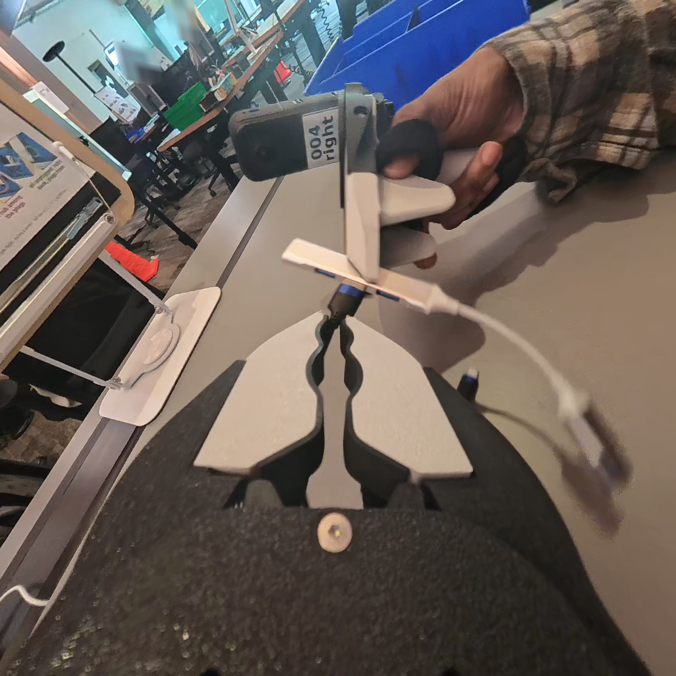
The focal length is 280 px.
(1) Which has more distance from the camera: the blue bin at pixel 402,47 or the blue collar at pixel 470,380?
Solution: The blue bin
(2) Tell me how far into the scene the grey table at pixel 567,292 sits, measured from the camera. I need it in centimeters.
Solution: Approximately 20.4 centimeters
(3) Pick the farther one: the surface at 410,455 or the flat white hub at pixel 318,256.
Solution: The flat white hub at pixel 318,256
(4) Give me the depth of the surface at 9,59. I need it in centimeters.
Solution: Approximately 440.1 centimeters
